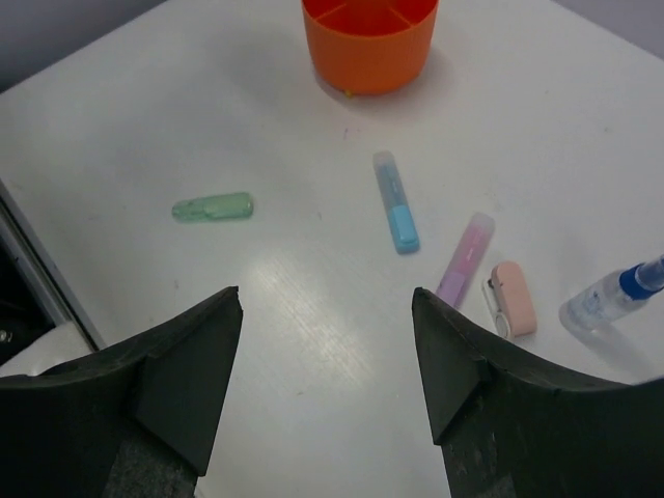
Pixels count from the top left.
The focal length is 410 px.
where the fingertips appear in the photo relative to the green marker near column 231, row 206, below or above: Below
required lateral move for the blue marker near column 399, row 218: Right
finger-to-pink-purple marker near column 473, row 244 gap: 28 centimeters
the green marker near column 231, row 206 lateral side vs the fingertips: Left
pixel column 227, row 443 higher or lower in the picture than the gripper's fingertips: Lower
